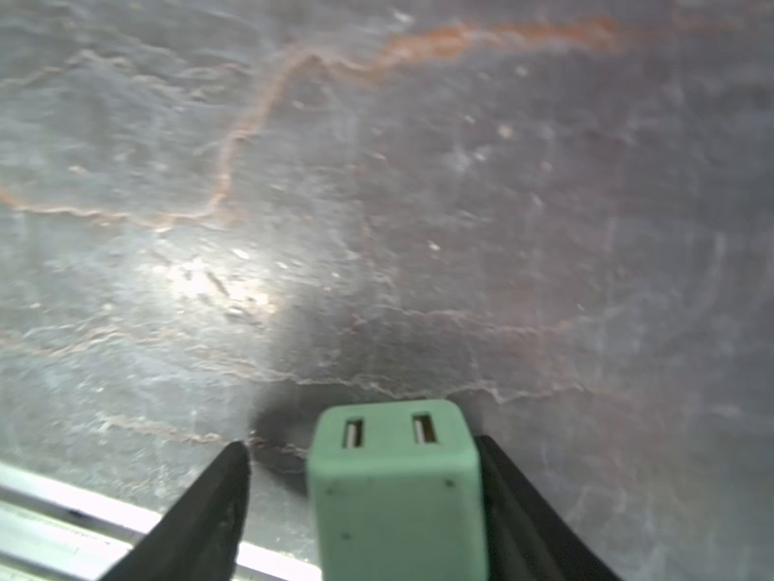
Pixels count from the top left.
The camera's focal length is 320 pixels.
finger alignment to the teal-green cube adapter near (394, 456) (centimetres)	right: 0.8; up: 2.2
